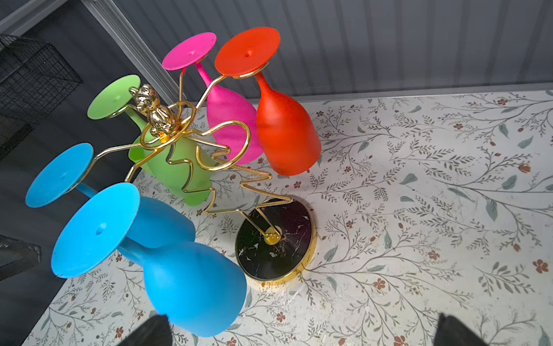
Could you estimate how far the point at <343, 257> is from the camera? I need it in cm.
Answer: 44.2 cm
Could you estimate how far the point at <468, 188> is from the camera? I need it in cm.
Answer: 41.8 cm
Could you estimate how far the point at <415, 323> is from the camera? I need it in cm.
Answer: 35.1 cm
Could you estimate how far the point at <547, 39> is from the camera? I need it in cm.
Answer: 43.2 cm
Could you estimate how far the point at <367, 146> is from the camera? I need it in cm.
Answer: 54.9 cm
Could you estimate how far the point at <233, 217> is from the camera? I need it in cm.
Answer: 58.9 cm
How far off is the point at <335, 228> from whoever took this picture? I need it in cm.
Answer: 47.8 cm
